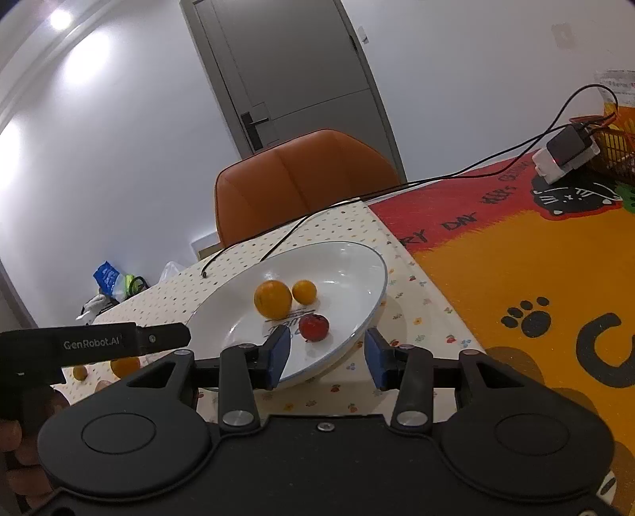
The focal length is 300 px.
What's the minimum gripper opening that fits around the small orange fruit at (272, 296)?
Roughly 3.7 centimeters.
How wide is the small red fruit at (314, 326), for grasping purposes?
Roughly 2.4 centimeters.
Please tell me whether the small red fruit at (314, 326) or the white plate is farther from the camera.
The white plate.
